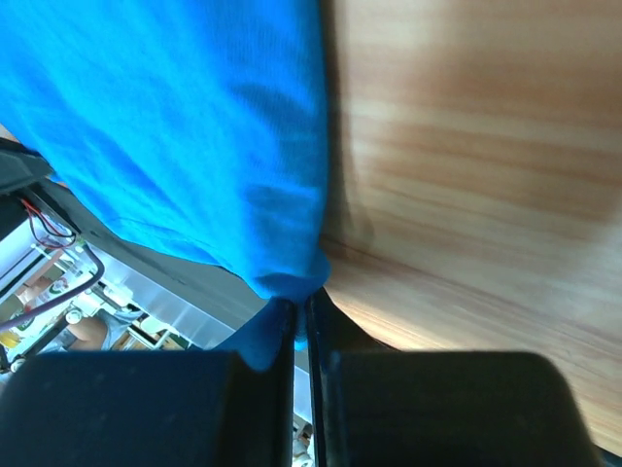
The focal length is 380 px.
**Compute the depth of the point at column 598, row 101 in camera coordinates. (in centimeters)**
4.6 centimetres

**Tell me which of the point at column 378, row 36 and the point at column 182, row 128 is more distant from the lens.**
the point at column 182, row 128

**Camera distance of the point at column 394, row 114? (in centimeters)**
6.5 centimetres

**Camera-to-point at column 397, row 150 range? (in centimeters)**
7.1 centimetres

